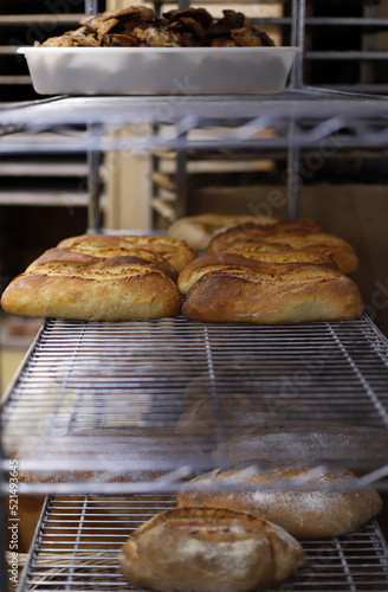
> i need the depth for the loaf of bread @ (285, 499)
About 154.1 cm
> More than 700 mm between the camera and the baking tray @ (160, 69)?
Yes
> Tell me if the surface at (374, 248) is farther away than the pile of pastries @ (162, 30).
Yes
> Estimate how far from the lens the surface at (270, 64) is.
About 168.3 cm
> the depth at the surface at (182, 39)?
About 176.4 cm
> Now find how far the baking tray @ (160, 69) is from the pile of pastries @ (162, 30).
About 12.6 cm
